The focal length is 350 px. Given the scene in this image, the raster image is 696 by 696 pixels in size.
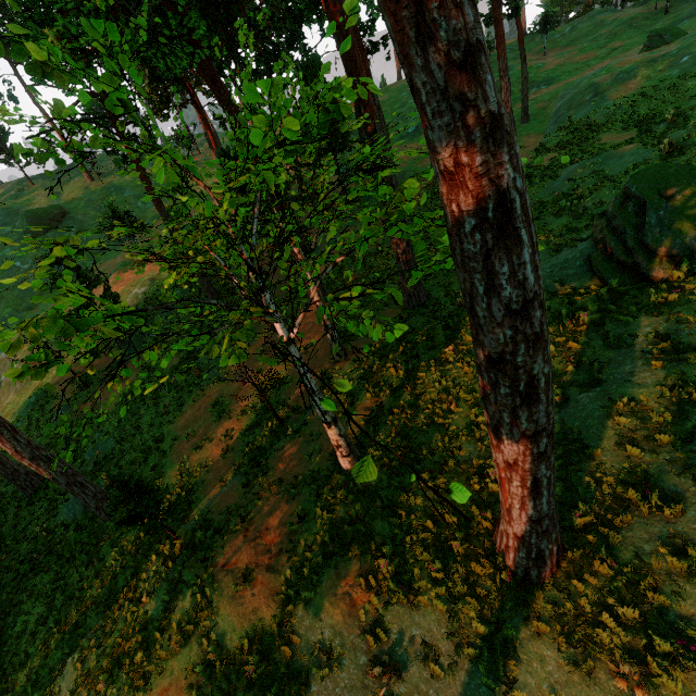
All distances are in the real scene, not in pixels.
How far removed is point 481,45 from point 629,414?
8.38m

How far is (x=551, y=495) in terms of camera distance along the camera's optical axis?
563 cm

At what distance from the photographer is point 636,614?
5707mm

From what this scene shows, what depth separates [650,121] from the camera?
23.1 meters

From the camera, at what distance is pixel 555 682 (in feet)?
19.5

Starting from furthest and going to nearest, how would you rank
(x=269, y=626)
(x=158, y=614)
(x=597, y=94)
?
(x=597, y=94) → (x=158, y=614) → (x=269, y=626)

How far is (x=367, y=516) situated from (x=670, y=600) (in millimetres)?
6248

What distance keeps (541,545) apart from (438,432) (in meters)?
4.69

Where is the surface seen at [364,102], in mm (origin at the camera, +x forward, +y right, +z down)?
(13234, 641, -9326)

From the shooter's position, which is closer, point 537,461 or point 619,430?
point 537,461

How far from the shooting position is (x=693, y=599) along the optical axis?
548 centimetres

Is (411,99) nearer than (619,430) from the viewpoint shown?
No

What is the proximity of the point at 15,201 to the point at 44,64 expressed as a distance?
77867 millimetres

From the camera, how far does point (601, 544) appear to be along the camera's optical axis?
663 cm

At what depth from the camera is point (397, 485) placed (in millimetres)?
9977

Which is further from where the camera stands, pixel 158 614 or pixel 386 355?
pixel 386 355

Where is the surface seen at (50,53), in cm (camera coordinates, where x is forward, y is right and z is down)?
(508, -434, -429)

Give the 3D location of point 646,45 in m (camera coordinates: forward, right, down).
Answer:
(32.06, 27.50, -27.90)

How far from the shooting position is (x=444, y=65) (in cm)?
259

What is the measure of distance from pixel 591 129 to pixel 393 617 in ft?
110

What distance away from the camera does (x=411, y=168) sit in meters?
36.8

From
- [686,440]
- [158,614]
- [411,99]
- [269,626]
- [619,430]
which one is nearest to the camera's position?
[686,440]

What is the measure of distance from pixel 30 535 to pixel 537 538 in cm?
2603
